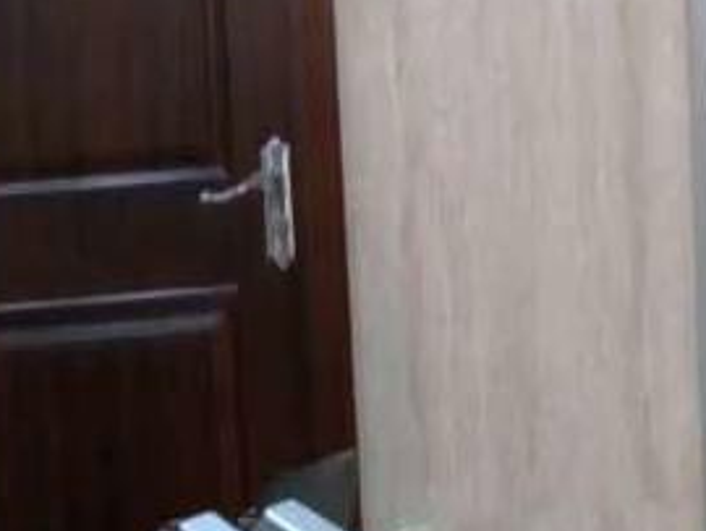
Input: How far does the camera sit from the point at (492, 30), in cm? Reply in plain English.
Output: Seen from the camera, the point at (492, 30) lies at a depth of 120.9 cm.
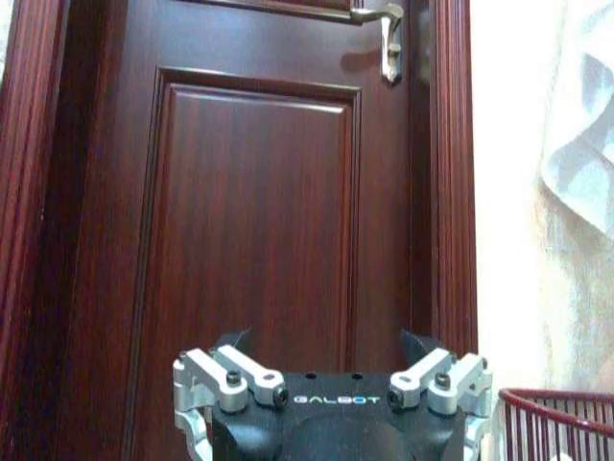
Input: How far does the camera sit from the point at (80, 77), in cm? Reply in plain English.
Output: Seen from the camera, the point at (80, 77) lies at a depth of 58.6 cm.
